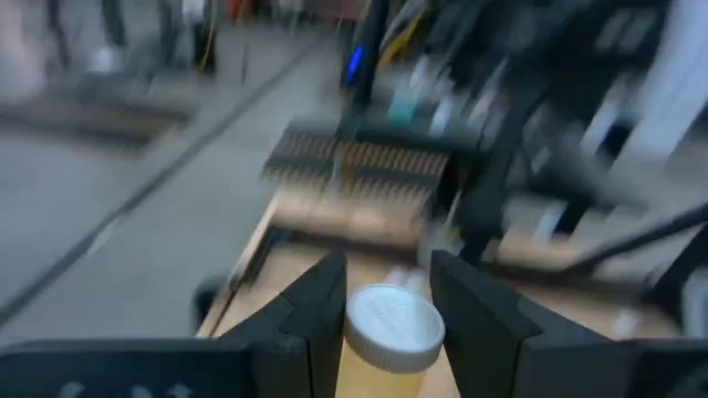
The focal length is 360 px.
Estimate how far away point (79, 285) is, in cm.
151.8
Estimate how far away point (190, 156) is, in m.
2.55
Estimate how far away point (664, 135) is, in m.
3.60
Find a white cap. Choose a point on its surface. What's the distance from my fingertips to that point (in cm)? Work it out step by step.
Where the fingertips would meet: pixel (390, 265), depth ≈ 11.0 cm
White cap: pixel (394, 326), depth ≈ 8.8 cm
Forward = object depth - fingertip depth = 8.8 - 11.0 = -2.2 cm
Right of the fingertips ≈ -0.1 cm
Down from the fingertips ≈ 1.1 cm
Straight-line distance = sqrt(forward^2 + right^2 + down^2) = sqrt((-2.2)^2 + (-0.1)^2 + 1.1^2) = 2.5 cm
